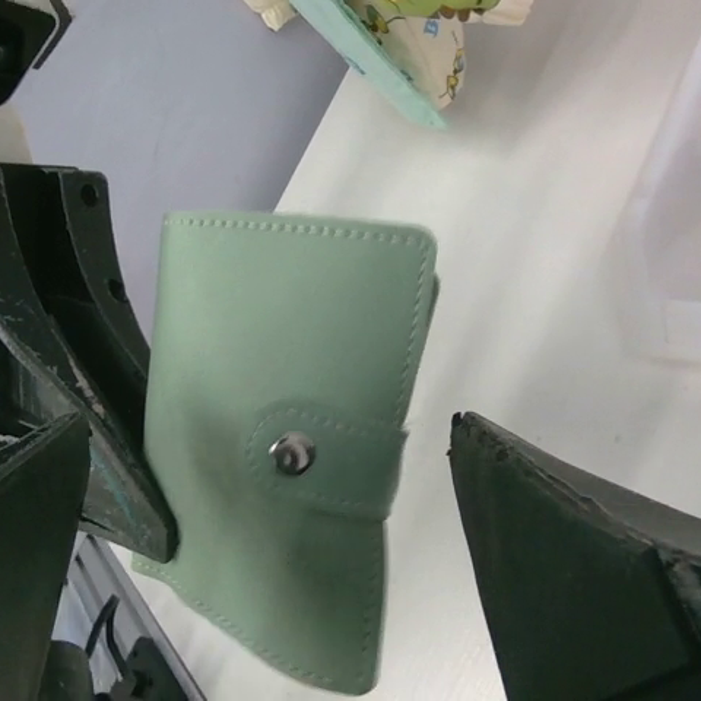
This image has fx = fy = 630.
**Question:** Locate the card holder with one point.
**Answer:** (286, 336)

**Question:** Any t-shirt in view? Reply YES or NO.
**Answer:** NO

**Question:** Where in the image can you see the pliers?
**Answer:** The camera can't see the pliers from here.

